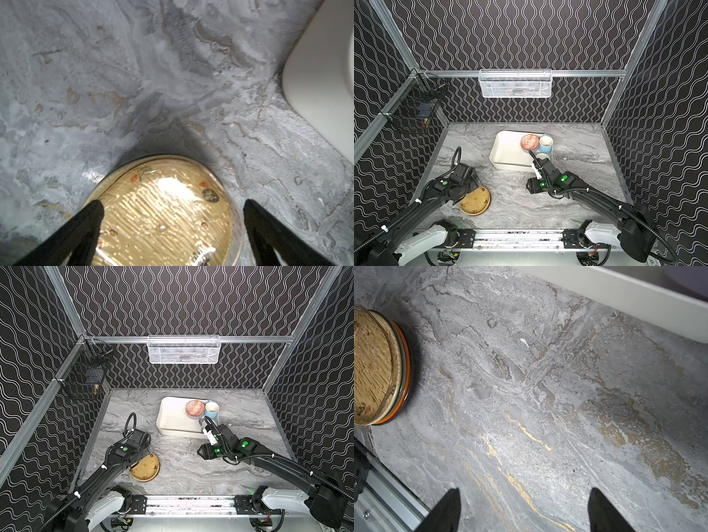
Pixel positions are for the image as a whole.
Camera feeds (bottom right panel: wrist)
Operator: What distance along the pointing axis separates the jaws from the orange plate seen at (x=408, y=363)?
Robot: Around 195 mm forward.
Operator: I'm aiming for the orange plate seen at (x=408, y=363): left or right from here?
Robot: Left, that's it.
